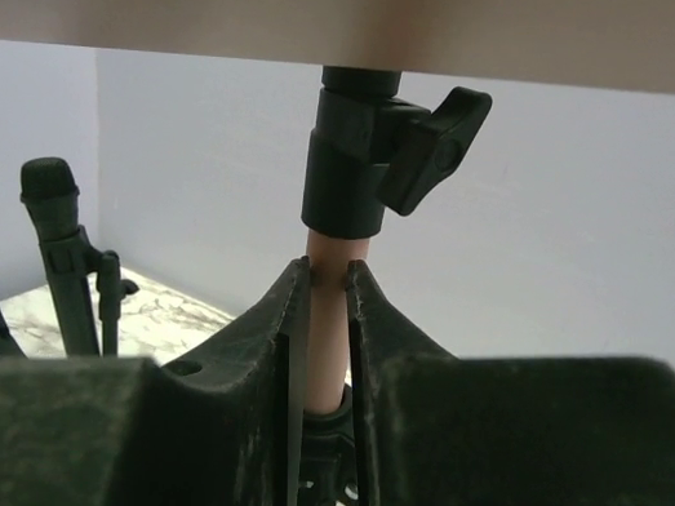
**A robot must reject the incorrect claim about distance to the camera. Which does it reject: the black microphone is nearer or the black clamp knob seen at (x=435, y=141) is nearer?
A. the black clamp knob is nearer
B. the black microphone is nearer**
B.

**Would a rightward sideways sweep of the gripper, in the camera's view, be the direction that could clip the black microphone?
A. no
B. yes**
A.

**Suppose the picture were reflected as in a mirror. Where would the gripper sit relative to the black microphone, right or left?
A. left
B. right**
A.

